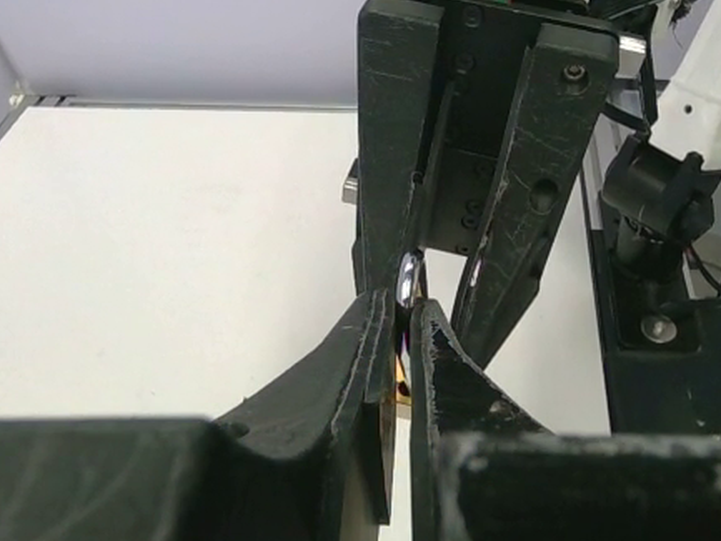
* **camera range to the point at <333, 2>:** 76.2 cm
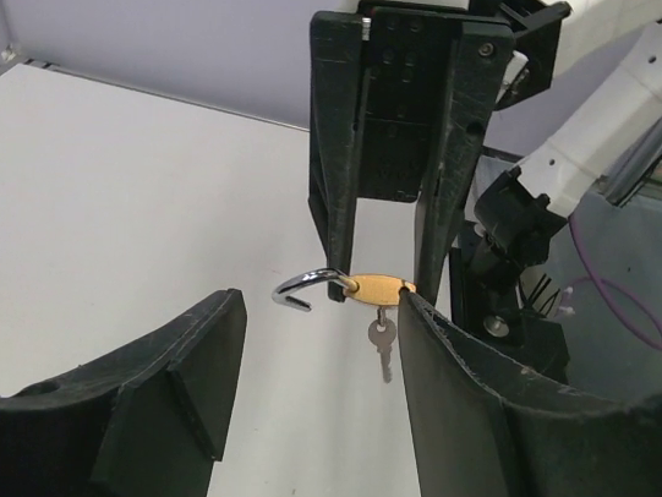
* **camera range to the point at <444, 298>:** 58.0 cm
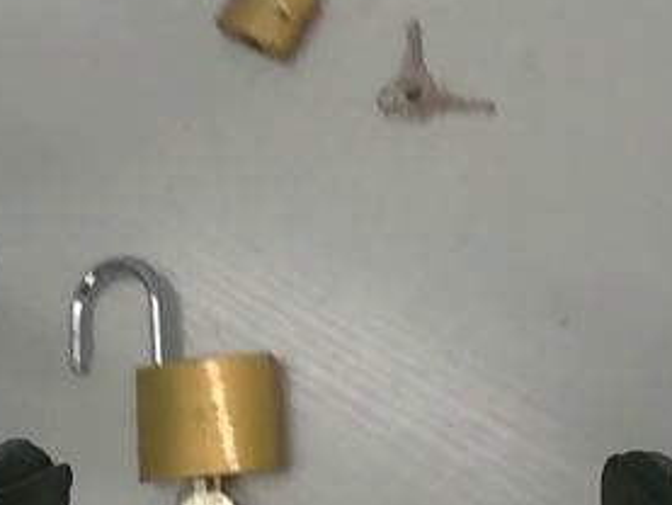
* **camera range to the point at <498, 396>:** 31.2 cm
